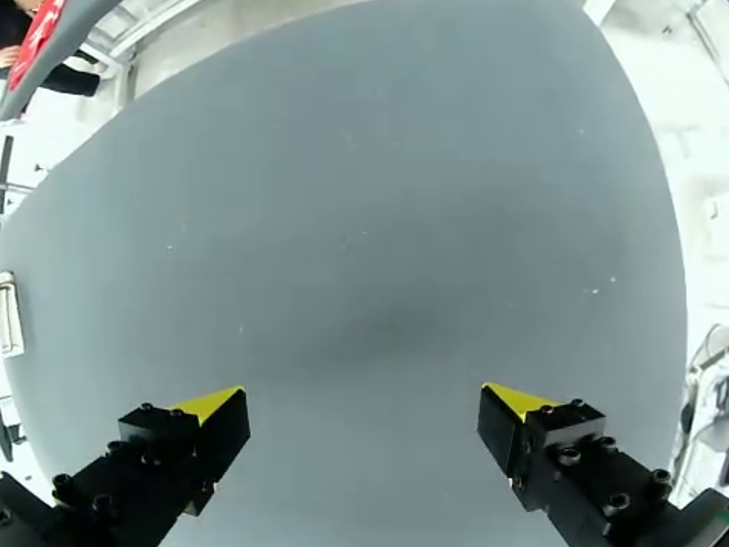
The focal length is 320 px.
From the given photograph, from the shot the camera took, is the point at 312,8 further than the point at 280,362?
Yes

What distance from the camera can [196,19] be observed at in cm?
111.3

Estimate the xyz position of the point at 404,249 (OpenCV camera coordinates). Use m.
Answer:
(0.029, -0.017, 0.231)

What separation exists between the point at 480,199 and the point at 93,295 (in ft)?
1.378

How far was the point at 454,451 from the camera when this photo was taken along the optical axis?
0.740 ft

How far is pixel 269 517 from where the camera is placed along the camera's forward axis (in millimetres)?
252

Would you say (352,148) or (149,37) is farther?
(149,37)

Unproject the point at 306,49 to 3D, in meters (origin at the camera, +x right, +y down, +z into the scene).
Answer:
(-0.053, -0.206, 0.242)

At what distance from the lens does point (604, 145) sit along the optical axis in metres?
0.203

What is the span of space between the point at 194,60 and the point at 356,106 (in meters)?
1.446

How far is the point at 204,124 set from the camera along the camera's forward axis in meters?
0.258

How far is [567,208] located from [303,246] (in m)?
0.208

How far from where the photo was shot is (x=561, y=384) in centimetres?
21.2

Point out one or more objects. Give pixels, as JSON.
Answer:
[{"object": "bag", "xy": [2, 312]}]

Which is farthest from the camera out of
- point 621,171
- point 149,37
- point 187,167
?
point 149,37

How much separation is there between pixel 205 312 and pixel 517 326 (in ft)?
0.836

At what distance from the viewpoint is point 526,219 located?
0.711 ft

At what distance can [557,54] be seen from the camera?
206mm
